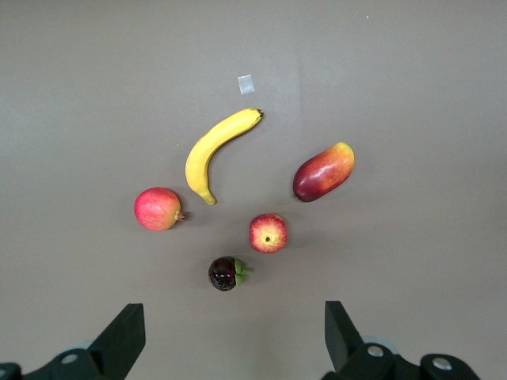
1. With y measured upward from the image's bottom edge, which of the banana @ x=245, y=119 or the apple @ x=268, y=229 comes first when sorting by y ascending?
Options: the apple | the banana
the apple
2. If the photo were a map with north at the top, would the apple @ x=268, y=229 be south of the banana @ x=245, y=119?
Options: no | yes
yes
